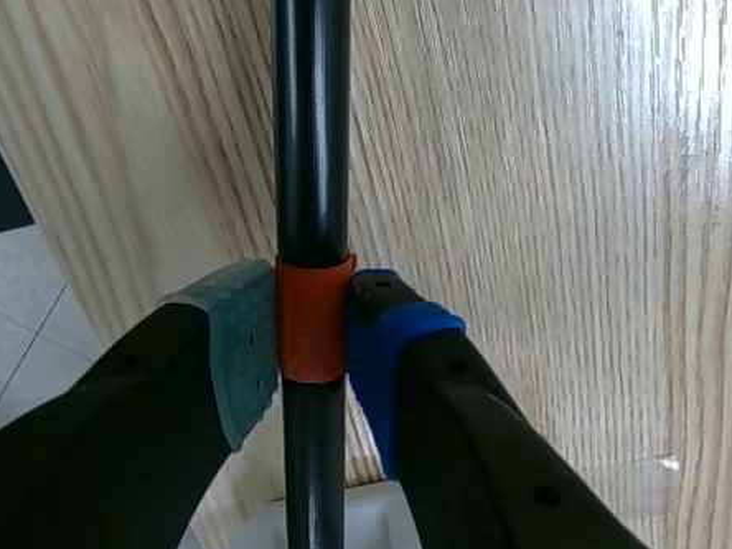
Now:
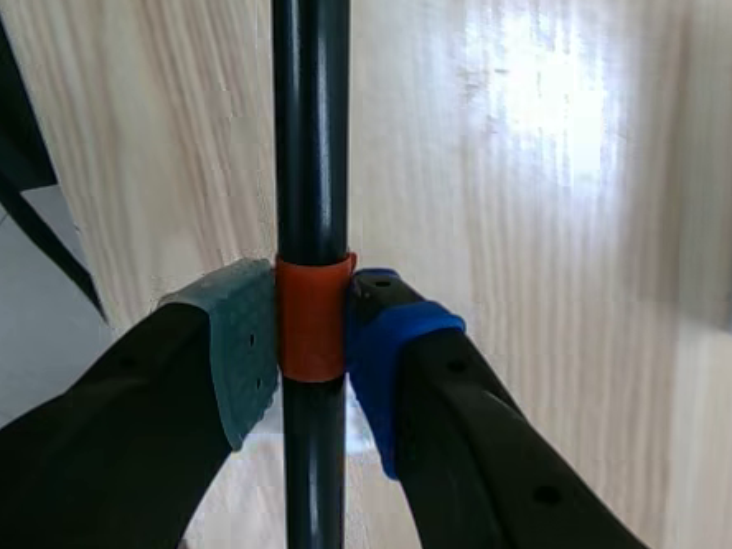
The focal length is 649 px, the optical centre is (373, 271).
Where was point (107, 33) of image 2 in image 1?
[124, 117]
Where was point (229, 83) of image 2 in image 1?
hidden
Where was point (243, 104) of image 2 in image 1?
hidden
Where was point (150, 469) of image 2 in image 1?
on the gripper
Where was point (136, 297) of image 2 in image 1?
hidden
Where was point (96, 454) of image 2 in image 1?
on the gripper
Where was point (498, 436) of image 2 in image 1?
on the gripper
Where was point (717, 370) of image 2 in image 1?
out of view
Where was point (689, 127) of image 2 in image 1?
out of view
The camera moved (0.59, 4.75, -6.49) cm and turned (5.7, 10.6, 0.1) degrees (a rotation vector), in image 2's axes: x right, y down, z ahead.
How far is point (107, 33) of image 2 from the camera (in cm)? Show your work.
Same point in image 1: (124, 117)
Lens distortion: small
Corrected for the turn = (124, 117) rotated by (-5.7, -10.6, -0.1) degrees = (-20, 173)
Shift in y = 173 - 33 = 140 px
Pixels from centre = 173 - 271 = -98 px
Depth = (focal length * move down - pixels from centre * move ahead) / shift = (649 * 4.75 - (-98) * (-6.49)) / 140 = (3082.75 - 636.02) / 140 = 2446.73 / 140 = 17.5 cm
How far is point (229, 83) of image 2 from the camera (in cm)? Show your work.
Same point in image 1: hidden, so can't triangulate
Depth ~ 18.4 cm
